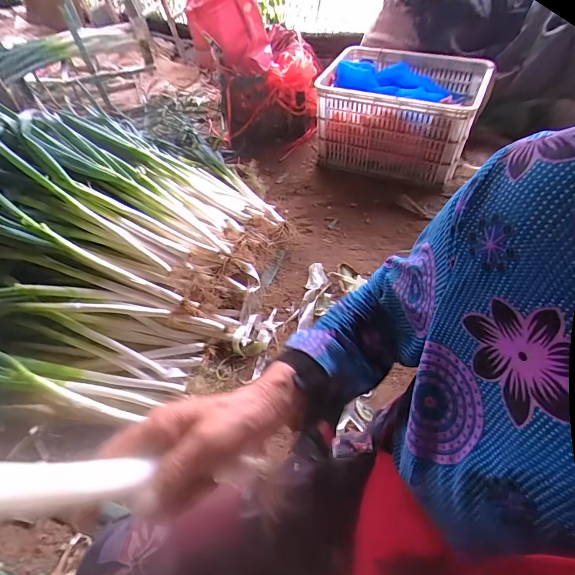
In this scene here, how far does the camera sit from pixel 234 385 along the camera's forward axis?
2.931ft

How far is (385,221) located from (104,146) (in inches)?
36.92

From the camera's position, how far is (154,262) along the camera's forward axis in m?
0.970

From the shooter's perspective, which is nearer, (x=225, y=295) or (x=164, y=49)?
(x=225, y=295)

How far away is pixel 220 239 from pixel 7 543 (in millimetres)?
825

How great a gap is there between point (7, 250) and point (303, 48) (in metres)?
1.129

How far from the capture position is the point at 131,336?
93.8 cm

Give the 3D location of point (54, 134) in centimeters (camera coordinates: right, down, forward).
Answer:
(-70.9, -46.5, 105.7)

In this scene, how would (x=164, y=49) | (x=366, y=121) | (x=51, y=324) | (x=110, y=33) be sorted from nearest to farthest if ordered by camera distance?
(x=51, y=324)
(x=366, y=121)
(x=110, y=33)
(x=164, y=49)

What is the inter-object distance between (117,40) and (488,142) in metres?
1.439

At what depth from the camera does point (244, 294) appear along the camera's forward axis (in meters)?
1.005

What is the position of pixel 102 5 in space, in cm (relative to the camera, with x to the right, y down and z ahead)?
(-89.5, -136.7, 168.3)

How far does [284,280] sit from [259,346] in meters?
0.242

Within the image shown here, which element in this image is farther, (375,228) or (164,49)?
(164,49)

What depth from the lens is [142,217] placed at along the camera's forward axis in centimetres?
99.0

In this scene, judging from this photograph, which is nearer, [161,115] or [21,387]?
[21,387]

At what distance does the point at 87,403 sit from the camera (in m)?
0.814

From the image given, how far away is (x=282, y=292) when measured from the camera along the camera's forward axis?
41.95 inches

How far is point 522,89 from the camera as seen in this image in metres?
1.135

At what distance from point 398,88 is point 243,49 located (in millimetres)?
555

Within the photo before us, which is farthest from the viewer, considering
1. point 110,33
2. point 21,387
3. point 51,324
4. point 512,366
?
point 110,33

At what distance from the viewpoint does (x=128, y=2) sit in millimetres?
1595
